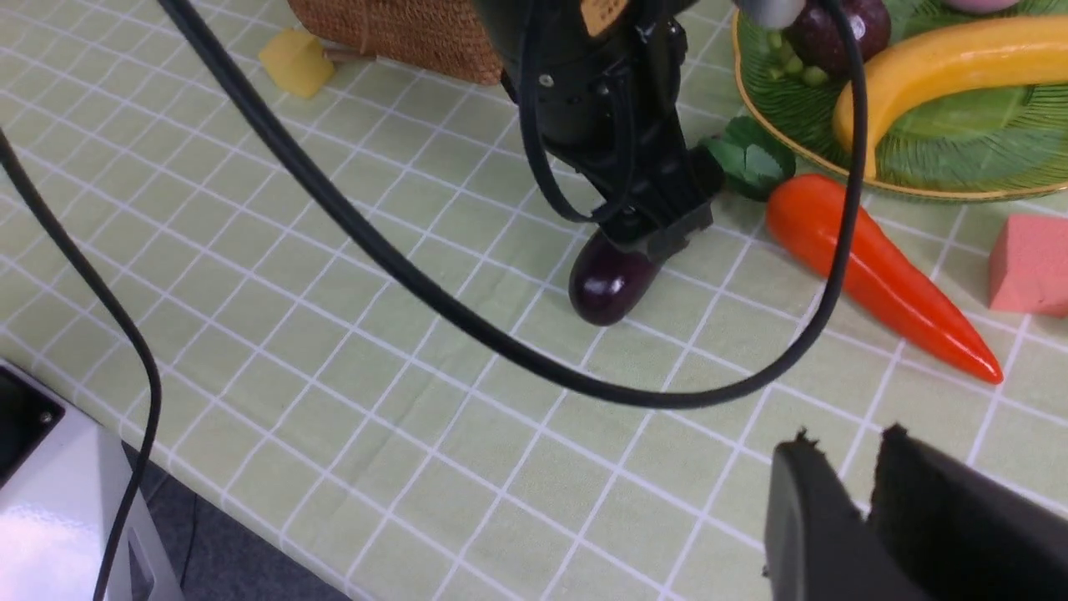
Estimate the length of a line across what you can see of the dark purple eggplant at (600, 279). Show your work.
True span ≈ 4.1 cm
Edges: (573, 264), (638, 301)
Span in pixels = √((638 − 573)² + (301 − 264)²) = 75 px
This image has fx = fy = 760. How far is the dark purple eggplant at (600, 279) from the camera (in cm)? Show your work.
Distance = focal length × true span ÷ span in pixels = 760 × 4.1 ÷ 75 = 41.5 cm
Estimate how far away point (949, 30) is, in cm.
41.7
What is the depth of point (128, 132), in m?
0.632
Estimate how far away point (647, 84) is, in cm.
29.3
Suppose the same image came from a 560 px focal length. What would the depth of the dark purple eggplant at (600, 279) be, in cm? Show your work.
Distance = focal length × true span ÷ span in pixels = 560 × 4.1 ÷ 75 = 30.6 cm
